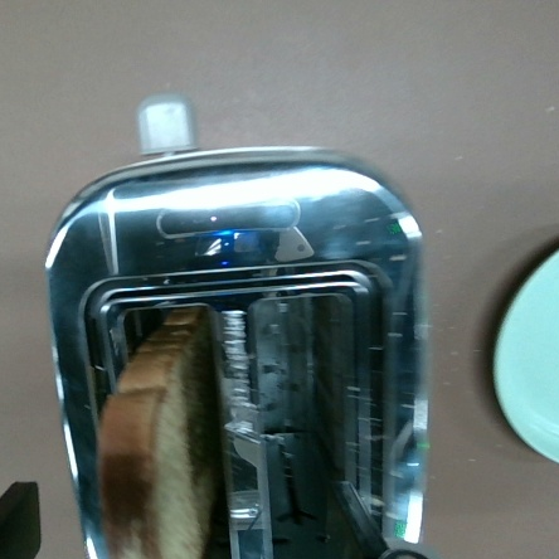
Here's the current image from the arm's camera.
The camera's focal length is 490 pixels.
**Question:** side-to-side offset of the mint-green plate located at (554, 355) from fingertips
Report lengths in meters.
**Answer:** 0.271 m right

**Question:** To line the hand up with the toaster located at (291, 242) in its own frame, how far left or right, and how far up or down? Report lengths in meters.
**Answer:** 0.038 m right, 0.085 m up

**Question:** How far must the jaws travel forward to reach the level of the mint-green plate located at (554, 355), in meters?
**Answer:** 0.210 m

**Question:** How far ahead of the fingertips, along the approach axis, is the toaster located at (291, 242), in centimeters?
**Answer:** 2.4 cm

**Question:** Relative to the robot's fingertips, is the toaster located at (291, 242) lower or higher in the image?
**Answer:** higher

